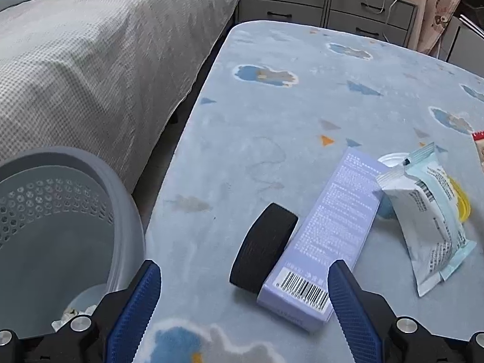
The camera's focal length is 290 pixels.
Which side of the frame, left or right, is free of the lilac box at pixel <330, 226>?
Left.
Is the part of the grey checked cover at pixel <31, 76> lost if only the left half of the frame is kept?
No.
Placing a thin print of this photo face down on a lightbox and looking down through the paper, which side would the lilac box at pixel <330, 226> appear on: right or left?
Left.
To get the grey perforated bin at pixel <21, 245> more centred, should the arm rotate the camera a bit left?
Yes.
